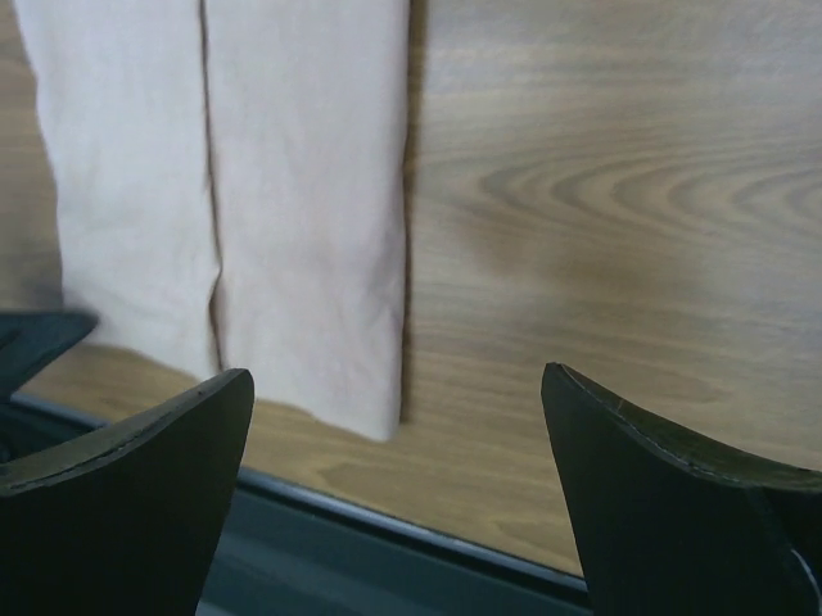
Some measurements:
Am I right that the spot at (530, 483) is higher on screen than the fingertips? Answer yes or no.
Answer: No.
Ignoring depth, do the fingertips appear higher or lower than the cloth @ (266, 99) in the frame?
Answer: Lower.
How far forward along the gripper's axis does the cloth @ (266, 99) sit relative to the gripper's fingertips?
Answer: 5.5 inches forward.
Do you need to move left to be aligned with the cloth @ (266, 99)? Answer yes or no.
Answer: Yes
